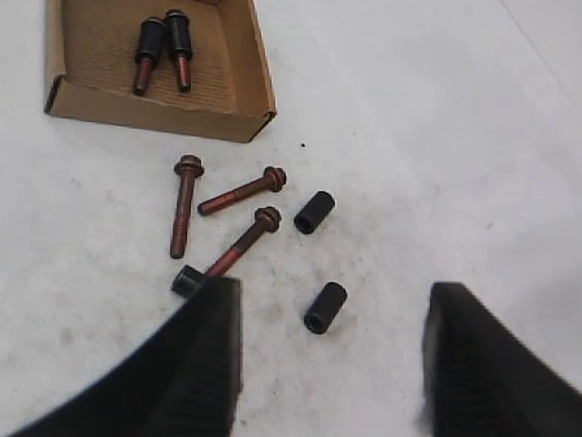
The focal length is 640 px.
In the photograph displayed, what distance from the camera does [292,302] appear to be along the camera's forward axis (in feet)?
1.469

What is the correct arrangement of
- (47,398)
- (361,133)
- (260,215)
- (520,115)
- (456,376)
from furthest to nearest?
(520,115)
(361,133)
(260,215)
(47,398)
(456,376)

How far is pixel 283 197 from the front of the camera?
49.0 centimetres

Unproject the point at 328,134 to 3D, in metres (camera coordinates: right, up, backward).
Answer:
(0.032, 0.072, -0.549)

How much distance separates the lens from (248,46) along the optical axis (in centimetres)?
51.1

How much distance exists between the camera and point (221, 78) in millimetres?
518

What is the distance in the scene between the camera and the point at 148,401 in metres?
0.079

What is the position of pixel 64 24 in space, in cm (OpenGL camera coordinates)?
(-16.4, 14.1, -46.8)

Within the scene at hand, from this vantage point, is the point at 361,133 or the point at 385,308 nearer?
the point at 385,308

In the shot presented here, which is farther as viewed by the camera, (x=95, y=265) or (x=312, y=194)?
(x=312, y=194)

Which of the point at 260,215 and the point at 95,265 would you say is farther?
the point at 260,215

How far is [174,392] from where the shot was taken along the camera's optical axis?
0.266 ft

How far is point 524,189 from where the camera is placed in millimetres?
650

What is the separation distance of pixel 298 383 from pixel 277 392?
1.6cm

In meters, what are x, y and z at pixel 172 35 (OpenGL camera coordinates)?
(-0.093, 0.143, -0.497)

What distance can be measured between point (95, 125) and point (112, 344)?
0.151 m

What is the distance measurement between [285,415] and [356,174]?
0.214 meters

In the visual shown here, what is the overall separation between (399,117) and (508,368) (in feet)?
1.776

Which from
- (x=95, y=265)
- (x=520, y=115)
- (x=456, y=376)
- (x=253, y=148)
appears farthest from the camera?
(x=520, y=115)

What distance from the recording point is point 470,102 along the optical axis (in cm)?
68.6

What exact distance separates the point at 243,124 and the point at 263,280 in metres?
0.116

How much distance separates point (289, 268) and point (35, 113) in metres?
0.197

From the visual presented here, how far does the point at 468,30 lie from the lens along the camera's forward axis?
765 millimetres
